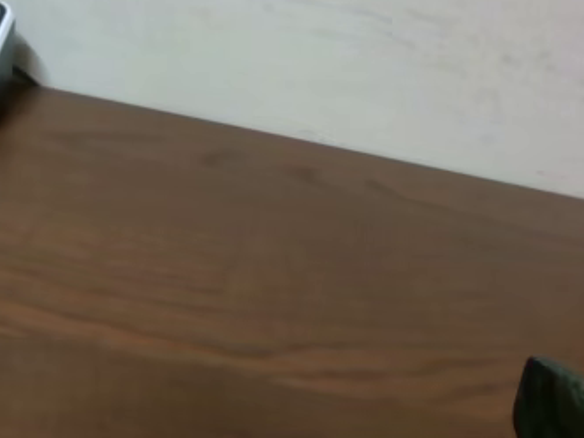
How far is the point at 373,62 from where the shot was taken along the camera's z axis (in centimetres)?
59.1

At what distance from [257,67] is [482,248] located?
0.28 metres

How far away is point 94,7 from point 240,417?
1.412 feet

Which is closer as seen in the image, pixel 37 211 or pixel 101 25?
pixel 37 211

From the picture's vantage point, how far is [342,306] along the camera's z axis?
1.318 feet

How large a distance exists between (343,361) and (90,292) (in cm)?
16.1

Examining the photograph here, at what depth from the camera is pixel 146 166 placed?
493 mm

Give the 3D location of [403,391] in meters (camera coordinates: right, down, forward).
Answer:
(0.064, 0.101, 0.350)

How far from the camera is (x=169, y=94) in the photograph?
59.1 centimetres

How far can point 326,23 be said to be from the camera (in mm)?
567

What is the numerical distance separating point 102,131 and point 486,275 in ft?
1.19

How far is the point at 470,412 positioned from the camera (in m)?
0.35

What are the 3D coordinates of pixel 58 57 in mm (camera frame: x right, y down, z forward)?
(-242, -168, 562)

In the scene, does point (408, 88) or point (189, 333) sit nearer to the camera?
point (189, 333)

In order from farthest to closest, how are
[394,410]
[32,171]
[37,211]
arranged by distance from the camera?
[32,171] → [37,211] → [394,410]

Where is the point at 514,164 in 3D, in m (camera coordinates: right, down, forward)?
(0.242, -0.061, 0.664)

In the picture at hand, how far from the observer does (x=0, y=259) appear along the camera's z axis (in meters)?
0.34

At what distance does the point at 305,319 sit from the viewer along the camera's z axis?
0.38 m

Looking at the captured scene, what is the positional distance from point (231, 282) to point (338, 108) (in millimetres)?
291

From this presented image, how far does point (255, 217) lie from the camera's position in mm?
470

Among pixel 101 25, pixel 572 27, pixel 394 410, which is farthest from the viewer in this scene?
pixel 572 27

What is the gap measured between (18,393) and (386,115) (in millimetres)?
467

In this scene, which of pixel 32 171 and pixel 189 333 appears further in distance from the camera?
pixel 32 171
